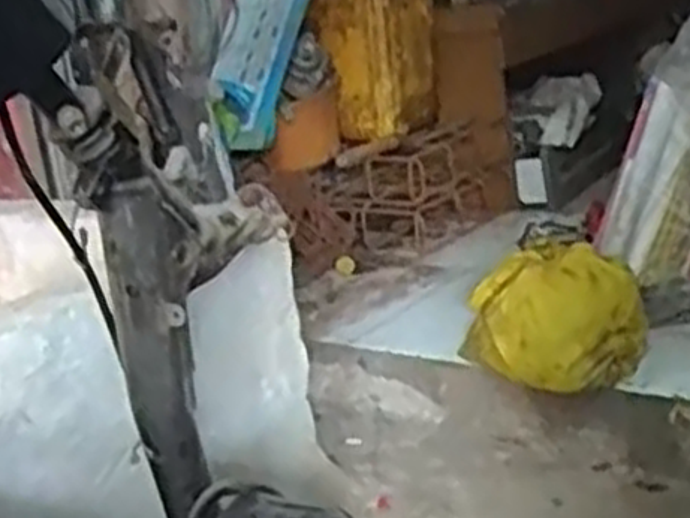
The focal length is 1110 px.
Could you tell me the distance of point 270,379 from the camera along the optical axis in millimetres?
1417

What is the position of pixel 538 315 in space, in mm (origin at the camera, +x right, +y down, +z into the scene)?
(278, 81, 1598)

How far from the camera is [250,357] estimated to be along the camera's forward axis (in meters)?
1.373

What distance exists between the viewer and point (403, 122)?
2.437 meters

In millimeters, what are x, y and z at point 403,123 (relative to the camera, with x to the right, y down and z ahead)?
(128, -297, 2436)

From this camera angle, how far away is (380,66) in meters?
2.429

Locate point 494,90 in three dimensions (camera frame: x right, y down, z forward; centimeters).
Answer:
(34.9, -39.3, 258.4)

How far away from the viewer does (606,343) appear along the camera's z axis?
156.6 cm

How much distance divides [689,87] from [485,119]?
0.933 meters

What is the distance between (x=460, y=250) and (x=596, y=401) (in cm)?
80.1

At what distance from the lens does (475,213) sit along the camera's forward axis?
2510 mm

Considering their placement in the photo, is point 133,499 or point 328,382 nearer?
point 133,499

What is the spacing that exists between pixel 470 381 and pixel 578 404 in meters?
0.175

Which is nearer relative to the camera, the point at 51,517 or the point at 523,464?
the point at 51,517

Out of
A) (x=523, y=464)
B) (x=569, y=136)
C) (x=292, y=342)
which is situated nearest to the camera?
(x=292, y=342)

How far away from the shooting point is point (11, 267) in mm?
1585

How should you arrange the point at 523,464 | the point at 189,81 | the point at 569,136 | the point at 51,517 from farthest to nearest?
the point at 569,136 > the point at 189,81 > the point at 523,464 > the point at 51,517

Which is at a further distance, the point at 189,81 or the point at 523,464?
the point at 189,81

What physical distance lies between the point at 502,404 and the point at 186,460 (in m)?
0.758

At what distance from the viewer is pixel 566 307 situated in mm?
1576

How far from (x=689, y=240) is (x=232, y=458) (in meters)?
0.796

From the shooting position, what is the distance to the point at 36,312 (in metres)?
1.145

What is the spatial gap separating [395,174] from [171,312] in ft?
4.779
